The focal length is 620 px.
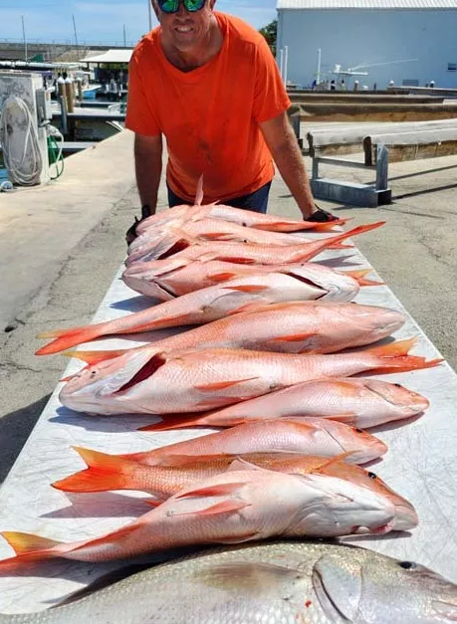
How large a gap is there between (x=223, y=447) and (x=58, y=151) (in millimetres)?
11984

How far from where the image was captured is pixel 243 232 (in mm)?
3039

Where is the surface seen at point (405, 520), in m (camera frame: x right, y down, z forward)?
(0.42, 0.49, 1.45)

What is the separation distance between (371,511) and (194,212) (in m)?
2.04

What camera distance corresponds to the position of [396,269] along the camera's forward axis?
20.9ft

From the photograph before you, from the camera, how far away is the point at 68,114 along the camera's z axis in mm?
27891

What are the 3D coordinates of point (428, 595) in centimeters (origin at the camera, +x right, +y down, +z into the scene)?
(38, 54, 117)

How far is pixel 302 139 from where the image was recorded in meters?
13.2

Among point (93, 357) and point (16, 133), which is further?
point (16, 133)

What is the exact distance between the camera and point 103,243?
787cm

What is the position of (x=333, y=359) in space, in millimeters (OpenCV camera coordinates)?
(355, 163, 2091)

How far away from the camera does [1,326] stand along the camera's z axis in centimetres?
544

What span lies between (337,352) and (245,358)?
449 millimetres

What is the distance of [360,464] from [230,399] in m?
0.45

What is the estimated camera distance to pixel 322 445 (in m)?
1.64

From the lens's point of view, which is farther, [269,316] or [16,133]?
[16,133]

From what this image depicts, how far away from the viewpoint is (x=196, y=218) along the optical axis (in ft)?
10.0

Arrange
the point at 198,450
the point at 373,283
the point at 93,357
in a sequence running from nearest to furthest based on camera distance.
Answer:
the point at 198,450, the point at 93,357, the point at 373,283

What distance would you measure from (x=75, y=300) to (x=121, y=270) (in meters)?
2.71

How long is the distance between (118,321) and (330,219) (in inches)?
62.3

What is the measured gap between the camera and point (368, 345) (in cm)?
236

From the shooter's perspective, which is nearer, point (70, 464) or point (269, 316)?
point (70, 464)

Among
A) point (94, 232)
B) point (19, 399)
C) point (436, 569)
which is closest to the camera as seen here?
point (436, 569)
